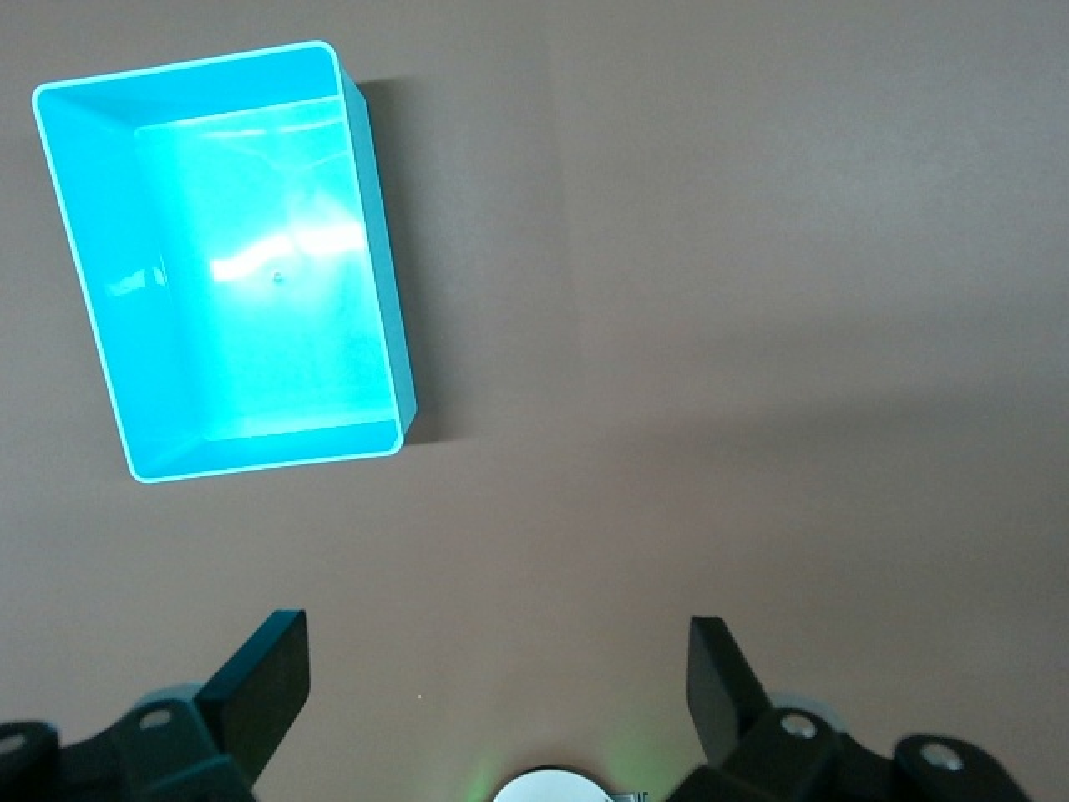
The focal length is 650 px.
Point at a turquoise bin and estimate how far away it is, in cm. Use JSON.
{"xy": [217, 179], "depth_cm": 59.5}
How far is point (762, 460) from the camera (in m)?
0.631
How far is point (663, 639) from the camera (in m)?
0.674
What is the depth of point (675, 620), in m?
0.669
